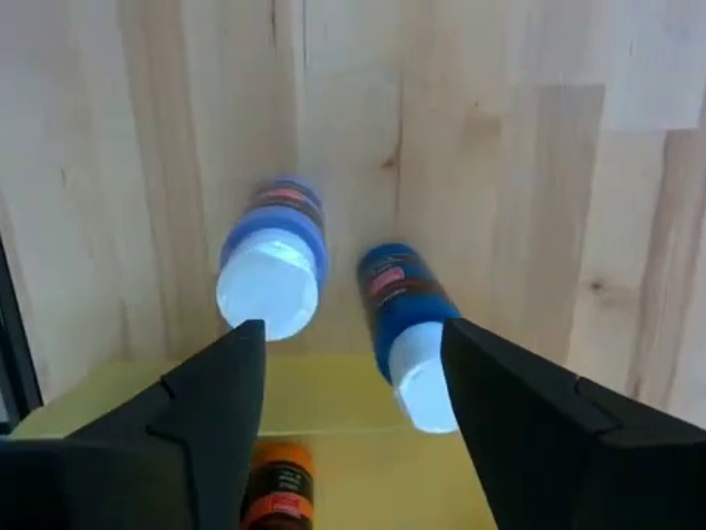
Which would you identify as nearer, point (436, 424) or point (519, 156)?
point (436, 424)

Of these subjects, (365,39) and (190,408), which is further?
(365,39)

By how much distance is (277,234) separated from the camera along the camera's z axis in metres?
0.135

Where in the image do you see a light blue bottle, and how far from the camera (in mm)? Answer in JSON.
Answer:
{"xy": [271, 265], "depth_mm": 124}

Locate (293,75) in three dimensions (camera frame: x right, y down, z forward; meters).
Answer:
(-0.025, -0.080, 0.201)

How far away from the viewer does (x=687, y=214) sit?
23.4 centimetres

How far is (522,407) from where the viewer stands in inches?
3.06

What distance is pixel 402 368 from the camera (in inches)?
5.53

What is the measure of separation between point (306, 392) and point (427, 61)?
0.150 meters

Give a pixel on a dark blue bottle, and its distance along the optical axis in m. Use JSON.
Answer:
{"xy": [408, 331], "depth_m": 0.151}

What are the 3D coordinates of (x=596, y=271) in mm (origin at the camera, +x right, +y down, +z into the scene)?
(118, 3, 240)

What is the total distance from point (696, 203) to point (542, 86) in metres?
0.095

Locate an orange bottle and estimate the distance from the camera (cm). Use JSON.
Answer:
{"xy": [278, 486], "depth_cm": 23.6}

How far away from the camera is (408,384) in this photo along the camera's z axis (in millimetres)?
138

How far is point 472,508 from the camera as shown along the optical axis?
283mm

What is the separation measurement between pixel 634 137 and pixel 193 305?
8.57 inches

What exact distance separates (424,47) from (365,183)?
0.061m

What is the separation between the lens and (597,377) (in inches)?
10.23

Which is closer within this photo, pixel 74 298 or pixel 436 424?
pixel 436 424

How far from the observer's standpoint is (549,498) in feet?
0.236
